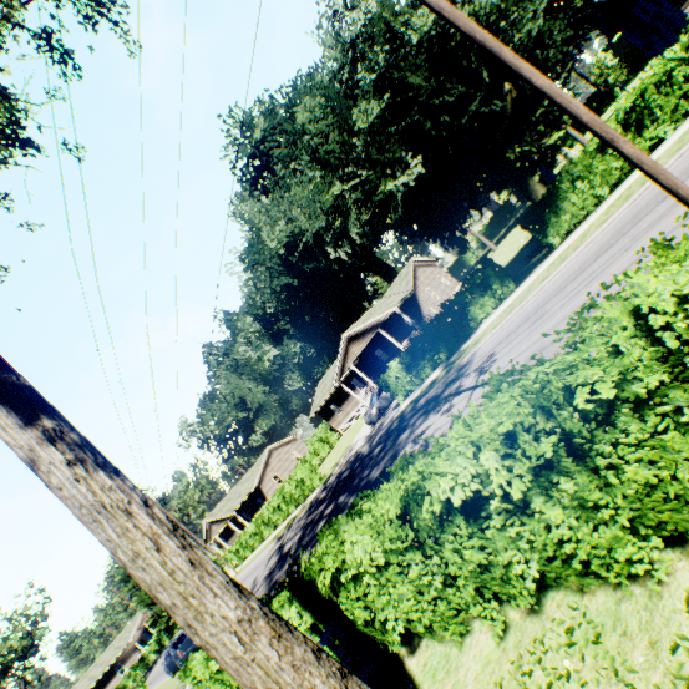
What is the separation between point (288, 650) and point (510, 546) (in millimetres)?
2495

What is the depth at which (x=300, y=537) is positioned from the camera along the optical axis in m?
21.8

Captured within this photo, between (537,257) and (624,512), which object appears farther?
(537,257)

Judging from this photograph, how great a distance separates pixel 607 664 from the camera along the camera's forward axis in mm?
3335

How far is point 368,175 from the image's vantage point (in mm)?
15207

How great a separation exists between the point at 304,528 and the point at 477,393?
50.2 ft

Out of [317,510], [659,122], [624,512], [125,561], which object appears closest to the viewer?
[624,512]

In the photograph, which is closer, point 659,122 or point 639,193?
point 639,193

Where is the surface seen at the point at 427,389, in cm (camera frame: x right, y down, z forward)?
(428, 233, 2033)

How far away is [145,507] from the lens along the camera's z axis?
4.11 metres

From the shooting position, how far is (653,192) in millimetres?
12140

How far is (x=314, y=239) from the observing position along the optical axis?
50330 mm

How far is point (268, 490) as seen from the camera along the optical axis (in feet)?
168

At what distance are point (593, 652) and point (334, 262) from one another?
50.2 metres

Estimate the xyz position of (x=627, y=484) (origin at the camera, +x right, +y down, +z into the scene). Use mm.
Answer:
(2367, 1172, 3274)

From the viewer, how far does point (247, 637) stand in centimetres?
372

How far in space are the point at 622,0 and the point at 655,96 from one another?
49.0 ft

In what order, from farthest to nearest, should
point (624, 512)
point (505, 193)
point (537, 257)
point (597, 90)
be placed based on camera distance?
point (597, 90), point (505, 193), point (537, 257), point (624, 512)

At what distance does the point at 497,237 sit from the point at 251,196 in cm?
3972

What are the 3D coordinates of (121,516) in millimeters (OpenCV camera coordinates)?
(-2263, 1751, 3963)

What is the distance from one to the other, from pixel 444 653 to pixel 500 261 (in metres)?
35.2

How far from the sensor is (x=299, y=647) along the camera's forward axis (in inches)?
152
